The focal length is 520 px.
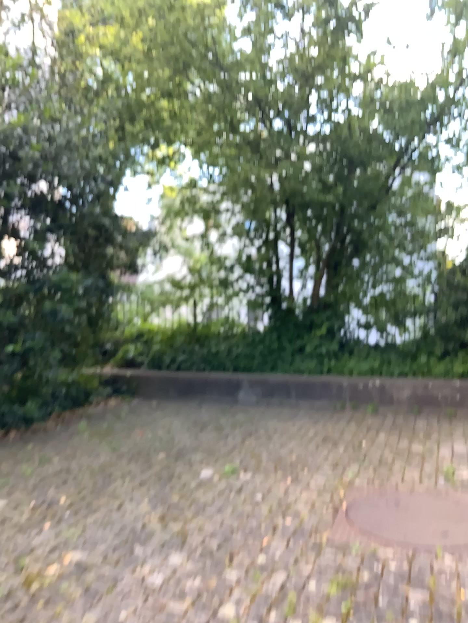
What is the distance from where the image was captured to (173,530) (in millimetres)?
2826

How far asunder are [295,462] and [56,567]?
197 centimetres

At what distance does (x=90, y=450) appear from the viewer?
419cm

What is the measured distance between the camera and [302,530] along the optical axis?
2828 mm

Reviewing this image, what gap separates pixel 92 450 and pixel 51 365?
87 cm

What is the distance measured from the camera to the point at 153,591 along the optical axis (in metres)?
2.24

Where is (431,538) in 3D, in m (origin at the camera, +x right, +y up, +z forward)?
(1.03, -1.21, 2.72)

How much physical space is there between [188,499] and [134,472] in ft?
2.04

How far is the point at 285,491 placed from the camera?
3.39 m

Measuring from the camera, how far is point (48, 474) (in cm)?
366

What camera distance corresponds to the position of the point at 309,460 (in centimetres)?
399

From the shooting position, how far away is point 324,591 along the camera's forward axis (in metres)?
2.22

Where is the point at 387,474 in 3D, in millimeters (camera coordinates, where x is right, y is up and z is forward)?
(1088, -1198, 3689)

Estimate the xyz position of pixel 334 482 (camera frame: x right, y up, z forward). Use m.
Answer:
(0.69, -1.21, 3.56)

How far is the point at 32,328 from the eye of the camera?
455 centimetres
